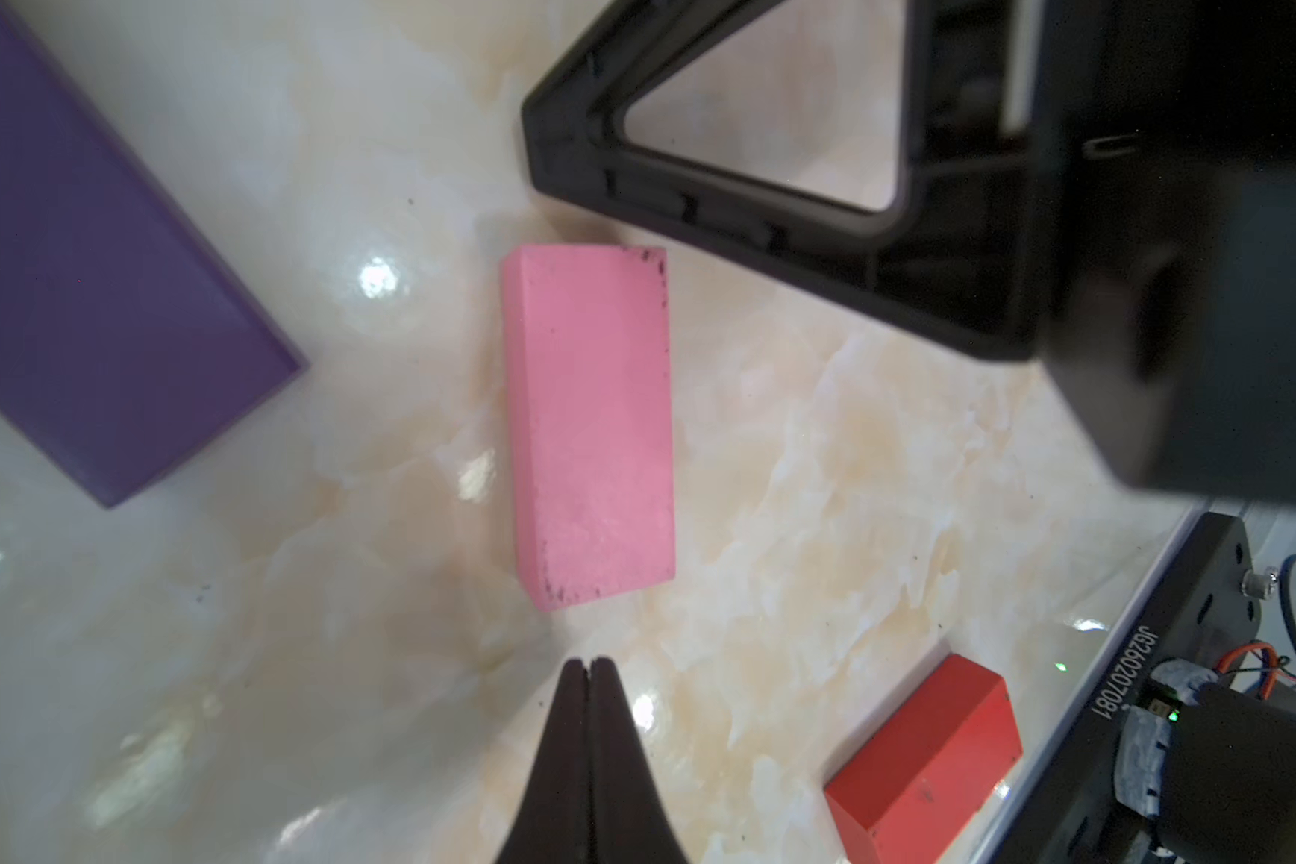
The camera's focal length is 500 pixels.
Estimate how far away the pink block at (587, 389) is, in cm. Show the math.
Actual size ≈ 6.0 cm
Endpoints: (583, 244), (595, 599)
Apparent size = √((595 - 583)² + (599 - 244)²) = 355 px
Distance from the camera = focal length × actual size / apparent size = 500 × 6.0 / 355 = 8.5 cm
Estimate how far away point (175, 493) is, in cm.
7.8
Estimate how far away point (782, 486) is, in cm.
12.7
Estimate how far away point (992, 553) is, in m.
0.16
